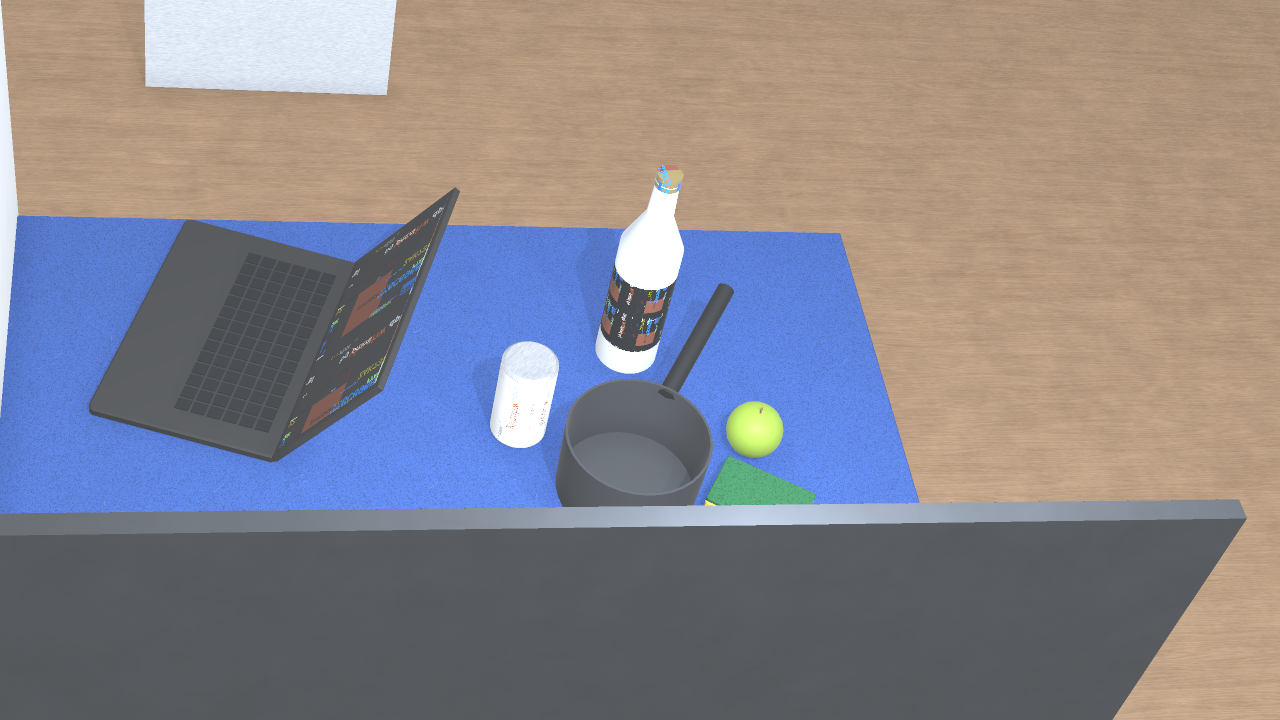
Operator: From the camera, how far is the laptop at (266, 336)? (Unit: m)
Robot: roughly 2.33m
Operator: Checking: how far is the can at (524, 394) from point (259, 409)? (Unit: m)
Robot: roughly 0.31m
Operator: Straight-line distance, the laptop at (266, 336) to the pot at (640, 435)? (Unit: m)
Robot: roughly 0.46m
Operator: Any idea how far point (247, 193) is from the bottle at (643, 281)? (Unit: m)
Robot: roughly 1.44m
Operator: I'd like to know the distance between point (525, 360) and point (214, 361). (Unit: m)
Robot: roughly 0.37m
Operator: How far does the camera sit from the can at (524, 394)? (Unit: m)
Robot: roughly 2.22m
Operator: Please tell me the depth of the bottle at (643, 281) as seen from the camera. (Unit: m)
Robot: roughly 2.29m
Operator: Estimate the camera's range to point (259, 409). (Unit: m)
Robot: roughly 2.25m
